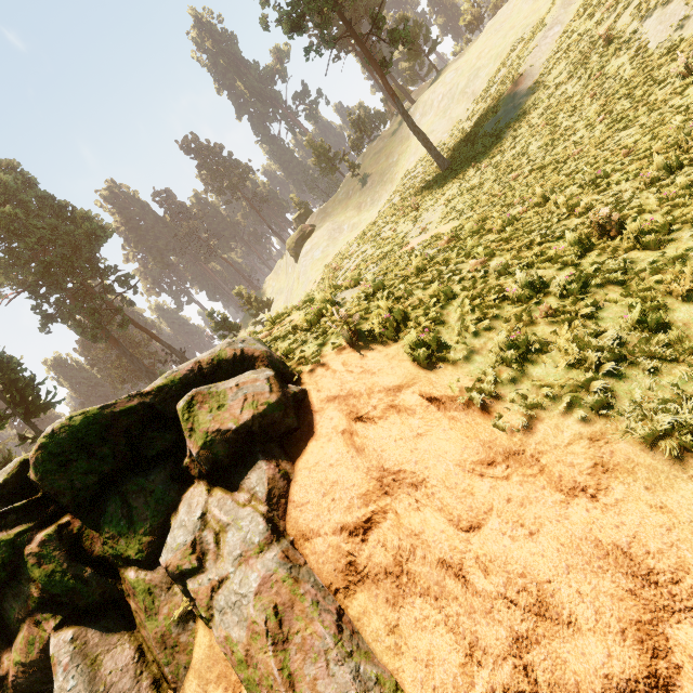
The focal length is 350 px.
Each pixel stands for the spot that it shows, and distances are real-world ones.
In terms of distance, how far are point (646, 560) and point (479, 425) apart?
209 cm

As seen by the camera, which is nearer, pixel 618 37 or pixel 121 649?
pixel 121 649

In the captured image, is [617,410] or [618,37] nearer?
[617,410]

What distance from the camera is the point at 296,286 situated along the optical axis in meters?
46.3

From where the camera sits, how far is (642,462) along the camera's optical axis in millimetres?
3895

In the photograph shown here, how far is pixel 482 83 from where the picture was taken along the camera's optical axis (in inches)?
1212

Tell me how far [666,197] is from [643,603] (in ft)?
24.6

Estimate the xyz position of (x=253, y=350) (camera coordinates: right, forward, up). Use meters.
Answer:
(-1.69, 6.32, -0.07)

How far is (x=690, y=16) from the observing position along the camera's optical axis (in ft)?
41.7

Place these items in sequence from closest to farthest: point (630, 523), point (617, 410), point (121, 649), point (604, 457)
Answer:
point (630, 523)
point (604, 457)
point (617, 410)
point (121, 649)

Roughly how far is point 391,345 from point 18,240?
156ft

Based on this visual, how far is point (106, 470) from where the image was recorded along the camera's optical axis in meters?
5.35

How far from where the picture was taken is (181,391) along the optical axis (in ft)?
19.0

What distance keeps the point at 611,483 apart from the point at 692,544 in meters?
0.76

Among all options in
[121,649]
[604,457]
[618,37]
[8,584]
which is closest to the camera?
[604,457]

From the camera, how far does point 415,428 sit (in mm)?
5078

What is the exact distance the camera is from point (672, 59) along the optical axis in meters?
12.2

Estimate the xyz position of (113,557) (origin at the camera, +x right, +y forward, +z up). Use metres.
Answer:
(-3.53, 5.25, -3.19)

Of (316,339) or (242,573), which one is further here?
(316,339)

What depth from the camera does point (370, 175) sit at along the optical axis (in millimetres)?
46000

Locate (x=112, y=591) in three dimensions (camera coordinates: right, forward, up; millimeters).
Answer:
(-3600, 5320, -3766)

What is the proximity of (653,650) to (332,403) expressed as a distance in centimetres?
442

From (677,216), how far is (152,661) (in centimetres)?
1153
